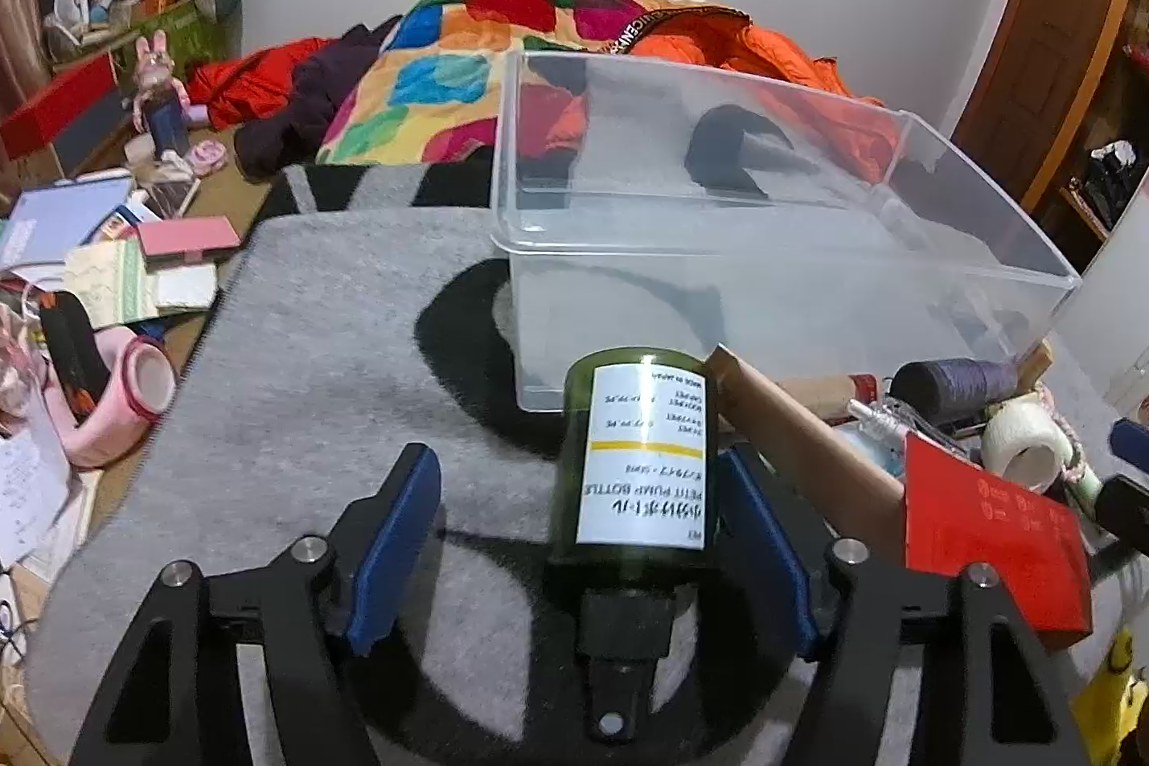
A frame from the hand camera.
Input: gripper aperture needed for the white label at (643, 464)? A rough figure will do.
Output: Close to 1 in.
